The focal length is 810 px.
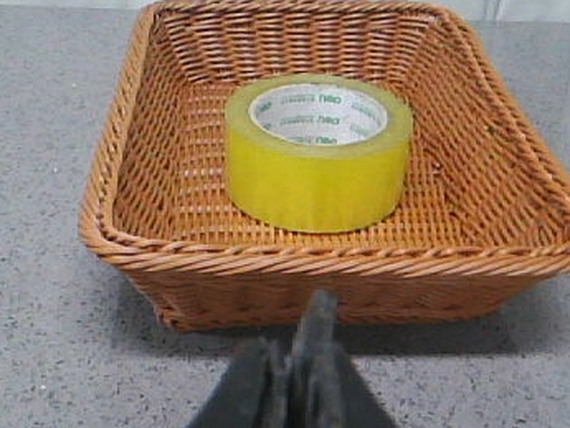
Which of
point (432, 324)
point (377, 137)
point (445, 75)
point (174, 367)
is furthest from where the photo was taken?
point (445, 75)

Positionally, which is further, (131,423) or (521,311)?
(521,311)

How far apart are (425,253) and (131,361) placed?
0.15m

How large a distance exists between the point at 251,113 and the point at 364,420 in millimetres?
395

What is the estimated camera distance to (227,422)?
9.2 centimetres

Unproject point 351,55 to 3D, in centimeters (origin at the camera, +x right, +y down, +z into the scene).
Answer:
(5.2, -12.5, 63.7)

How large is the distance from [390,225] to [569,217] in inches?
4.56

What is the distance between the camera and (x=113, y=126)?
447mm

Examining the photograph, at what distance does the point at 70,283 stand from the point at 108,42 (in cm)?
34.8

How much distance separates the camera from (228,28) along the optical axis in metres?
0.62

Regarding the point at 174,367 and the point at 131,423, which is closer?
the point at 131,423

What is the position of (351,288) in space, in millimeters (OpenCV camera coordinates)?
(30, 34, 370)

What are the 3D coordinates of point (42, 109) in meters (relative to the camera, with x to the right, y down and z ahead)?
(-0.180, -0.077, 0.606)

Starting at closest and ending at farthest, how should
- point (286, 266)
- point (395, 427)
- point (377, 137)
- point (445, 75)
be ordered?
point (395, 427), point (286, 266), point (377, 137), point (445, 75)

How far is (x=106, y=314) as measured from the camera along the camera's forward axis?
0.41m

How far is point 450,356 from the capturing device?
39.9cm

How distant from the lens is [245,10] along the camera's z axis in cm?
62.1

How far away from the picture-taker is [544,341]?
41.1cm

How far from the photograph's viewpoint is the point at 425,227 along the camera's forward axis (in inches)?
18.80

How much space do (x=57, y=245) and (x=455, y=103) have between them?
0.28 meters

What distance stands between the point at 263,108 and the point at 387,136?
8.5cm

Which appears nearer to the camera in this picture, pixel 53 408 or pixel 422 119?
pixel 53 408

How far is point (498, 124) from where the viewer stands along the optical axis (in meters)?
0.49
